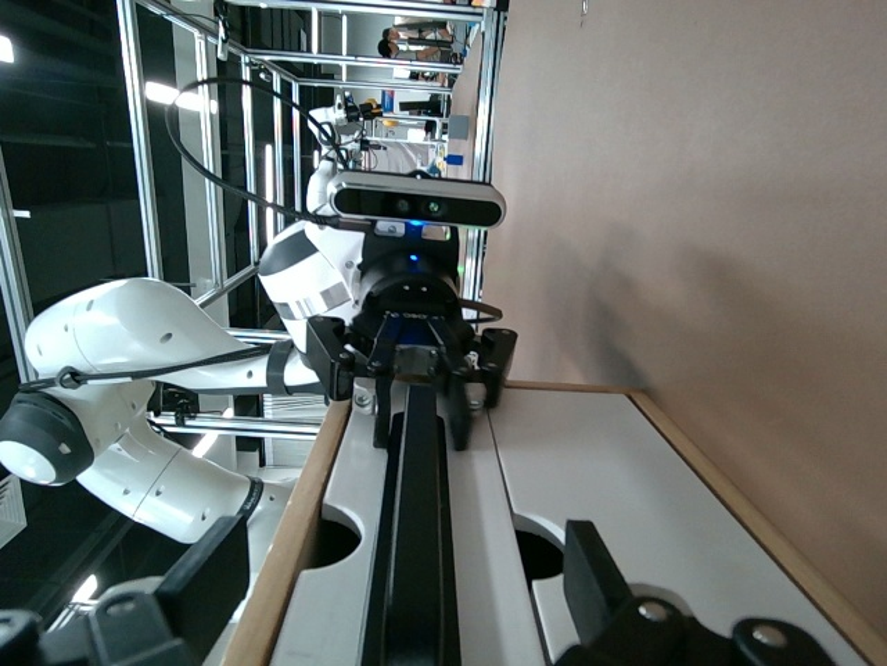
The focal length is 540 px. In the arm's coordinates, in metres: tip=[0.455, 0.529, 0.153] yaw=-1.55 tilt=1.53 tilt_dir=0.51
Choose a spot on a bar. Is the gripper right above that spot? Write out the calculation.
Bar: pixel (420, 543)
Going straight down, the gripper lands at: (411, 530)
Gap right in the picture ≈ -0.003 m
Gap up in the picture ≈ -0.003 m
Picture right, in the arm's axes = (cos(yaw), sin(yaw)) = (cos(-1.55), sin(-1.55)) = (0.021, -1.000)
Picture up, in the arm's axes = (-sin(yaw), cos(yaw)) = (1.000, 0.021)
Move = gap right × picture right + gap up × picture up = -0.003 × (0.021, -1.000) + (-0.003) × (1.000, 0.021) = (-0.003, 0.003) m
Target = tip + move = (0.455, 0.529) + (-0.003, 0.003) = (0.452, 0.532) m
Distance to move = √((-0.003)² + 0.003²) = 0.004 m
Lined up (within 0.02 m)? 0.004 < 0.02, so yes
